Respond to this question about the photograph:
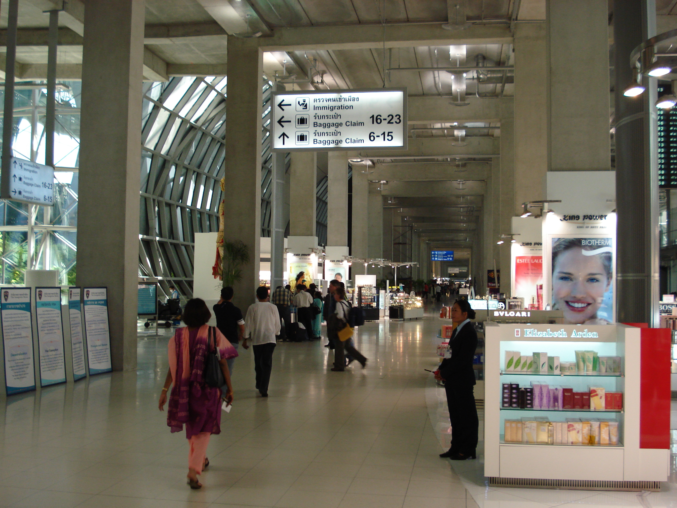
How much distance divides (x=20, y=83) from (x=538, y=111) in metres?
15.1

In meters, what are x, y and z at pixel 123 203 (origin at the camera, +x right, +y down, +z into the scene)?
(-3.36, -0.78, 9.48)

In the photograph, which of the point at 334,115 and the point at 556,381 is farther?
the point at 334,115

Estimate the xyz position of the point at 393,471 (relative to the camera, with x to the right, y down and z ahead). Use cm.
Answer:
(42, 167, 465)

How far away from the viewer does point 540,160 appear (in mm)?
14805

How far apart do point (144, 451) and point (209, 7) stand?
10.1m

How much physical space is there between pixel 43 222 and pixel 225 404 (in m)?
17.2

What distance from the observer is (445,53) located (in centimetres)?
1734

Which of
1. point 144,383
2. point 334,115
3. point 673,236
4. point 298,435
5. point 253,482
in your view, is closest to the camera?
point 253,482

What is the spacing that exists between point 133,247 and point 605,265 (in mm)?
7372

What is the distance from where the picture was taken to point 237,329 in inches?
285

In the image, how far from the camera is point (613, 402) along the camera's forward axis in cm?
440

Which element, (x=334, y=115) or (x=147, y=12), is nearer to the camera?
(x=334, y=115)

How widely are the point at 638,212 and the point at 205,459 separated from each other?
15.7 ft

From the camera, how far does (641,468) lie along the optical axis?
4.28 meters

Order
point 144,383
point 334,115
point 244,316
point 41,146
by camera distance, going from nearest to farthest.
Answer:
point 144,383
point 334,115
point 244,316
point 41,146

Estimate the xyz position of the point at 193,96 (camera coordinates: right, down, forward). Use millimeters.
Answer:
(-5378, -5844, 22562)

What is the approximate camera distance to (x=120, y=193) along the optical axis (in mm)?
9484

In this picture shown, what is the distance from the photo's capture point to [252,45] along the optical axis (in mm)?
13992

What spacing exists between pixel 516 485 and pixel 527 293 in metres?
10.9

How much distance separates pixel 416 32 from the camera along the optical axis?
1365 centimetres

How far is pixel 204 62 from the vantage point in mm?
17609

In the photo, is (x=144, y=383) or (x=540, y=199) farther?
(x=540, y=199)
